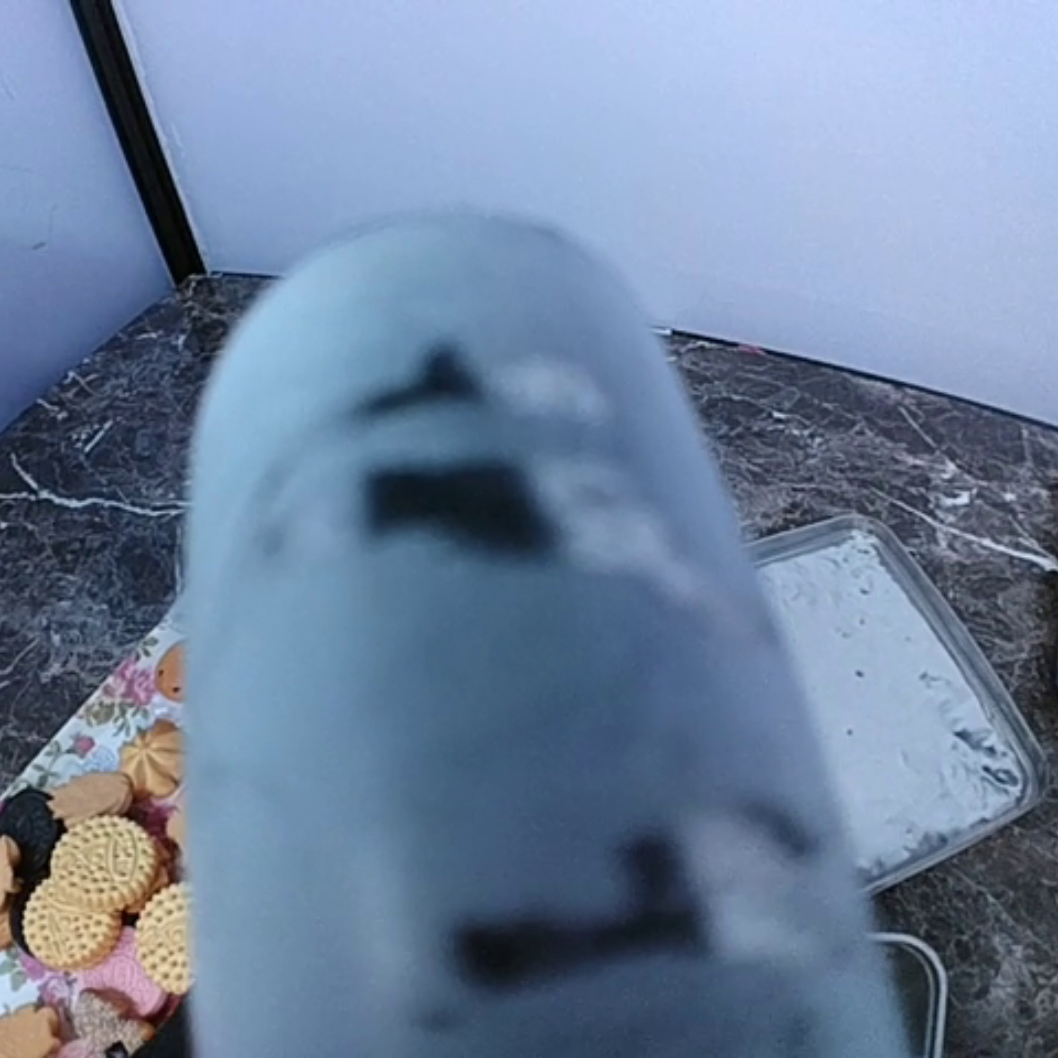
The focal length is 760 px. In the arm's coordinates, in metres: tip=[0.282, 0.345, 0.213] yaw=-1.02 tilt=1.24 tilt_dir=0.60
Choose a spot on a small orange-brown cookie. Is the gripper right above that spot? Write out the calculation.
Small orange-brown cookie: pixel (153, 759)
Spot straight below the gripper: (520, 1053)
Gap right in the picture: about -0.167 m
Gap up in the picture: about 0.132 m
Picture right, in the arm's axes = (cos(yaw), sin(yaw)) = (cos(-1.02), sin(-1.02)) = (0.523, -0.852)
Picture up, in the arm's axes = (-sin(yaw), cos(yaw)) = (0.852, 0.523)
Move = gap right * picture right + gap up * picture up = -0.167 * (0.523, -0.852) + 0.132 * (0.852, 0.523) = (0.025, 0.211) m
Target = tip + move = (0.282, 0.345) + (0.025, 0.211) = (0.307, 0.556) m
Distance to move = sqrt(0.025^2 + 0.211^2) = 0.212 m
Lined up (within 0.02 m)? 0.212 >= 0.02, so no
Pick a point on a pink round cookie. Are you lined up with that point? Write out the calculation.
Pink round cookie: pixel (117, 975)
Spot straight below the gripper: (520, 1053)
Gap right in the picture: about -0.163 m
Gap up in the picture: about 0.024 m
Picture right, in the arm's axes = (cos(yaw), sin(yaw)) = (cos(-1.02), sin(-1.02)) = (0.523, -0.852)
Picture up, in the arm's axes = (-sin(yaw), cos(yaw)) = (0.852, 0.523)
Move = gap right * picture right + gap up * picture up = -0.163 * (0.523, -0.852) + 0.024 * (0.852, 0.523) = (-0.065, 0.151) m
Target = tip + move = (0.282, 0.345) + (-0.065, 0.151) = (0.217, 0.496) m
Distance to move = sqrt((-0.065)^2 + 0.151^2) = 0.164 m
Lined up (within 0.02 m)? 0.164 >= 0.02, so no
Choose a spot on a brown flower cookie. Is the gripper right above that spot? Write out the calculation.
Brown flower cookie: pixel (89, 794)
Spot straight below the gripper: (520, 1053)
Gap right in the picture: about -0.192 m
Gap up in the picture: about 0.107 m
Picture right, in the arm's axes = (cos(yaw), sin(yaw)) = (cos(-1.02), sin(-1.02)) = (0.523, -0.852)
Picture up, in the arm's axes = (-sin(yaw), cos(yaw)) = (0.852, 0.523)
Move = gap right * picture right + gap up * picture up = -0.192 * (0.523, -0.852) + 0.107 * (0.852, 0.523) = (-0.009, 0.220) m
Target = tip + move = (0.282, 0.345) + (-0.009, 0.220) = (0.273, 0.565) m
Distance to move = sqrt((-0.009)^2 + 0.220^2) = 0.220 m
Lined up (within 0.02 m)? 0.220 >= 0.02, so no
